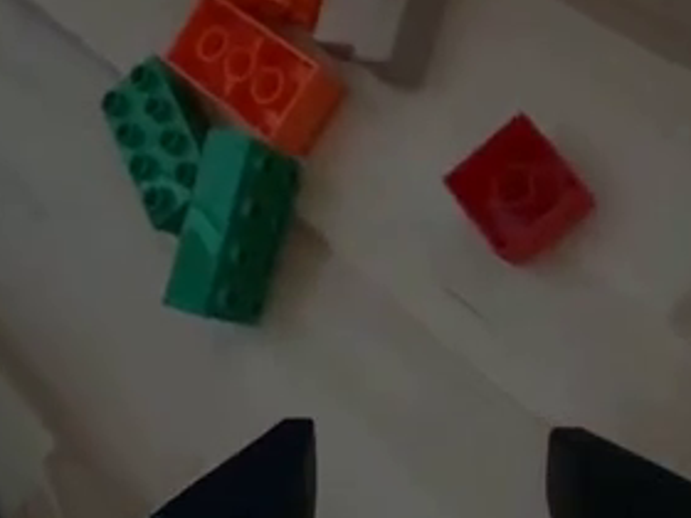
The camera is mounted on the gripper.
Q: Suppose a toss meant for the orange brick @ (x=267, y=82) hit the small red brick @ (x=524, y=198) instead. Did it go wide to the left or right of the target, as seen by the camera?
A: Right
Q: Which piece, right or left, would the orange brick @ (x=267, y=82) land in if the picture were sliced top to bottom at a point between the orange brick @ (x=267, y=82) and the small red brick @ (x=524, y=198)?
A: Left
